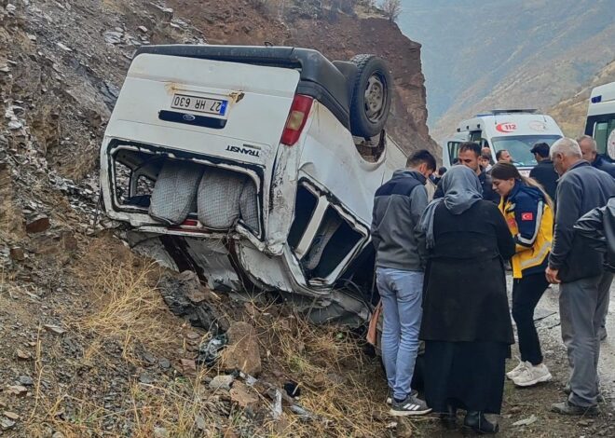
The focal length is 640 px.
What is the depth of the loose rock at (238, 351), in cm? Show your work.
Edges: (244, 321), (244, 373)
True span ~ 31.0 cm
Span in the image = 373 - 321 = 52 px
Depth = focal length * true span / span in the image = 640 * 31.0 / 52 = 381.5 cm
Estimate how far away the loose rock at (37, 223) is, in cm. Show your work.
Edges: (25, 225), (50, 225)
True span ~ 16.9 cm
Span in the image = 50 - 25 = 25 px
Depth = focal length * true span / span in the image = 640 * 16.9 / 25 = 432.6 cm
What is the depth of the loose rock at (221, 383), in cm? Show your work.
Edges: (209, 382), (233, 382)
True span ~ 12.7 cm
Span in the image = 233 - 209 = 24 px
Depth = focal length * true span / span in the image = 640 * 12.7 / 24 = 338.7 cm
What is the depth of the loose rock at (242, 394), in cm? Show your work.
Edges: (231, 388), (256, 404)
True span ~ 16.3 cm
Span in the image = sqrt((256 - 231)**2 + (404 - 388)**2) = 30 px
Depth = focal length * true span / span in the image = 640 * 16.3 / 30 = 347.7 cm
